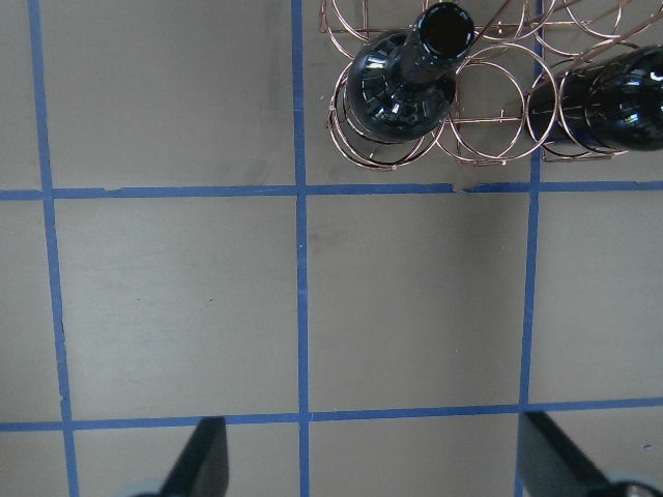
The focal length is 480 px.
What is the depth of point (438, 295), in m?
0.495
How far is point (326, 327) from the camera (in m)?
0.493
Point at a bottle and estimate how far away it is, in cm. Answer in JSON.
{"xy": [401, 77], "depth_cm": 27.1}
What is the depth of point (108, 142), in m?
0.457
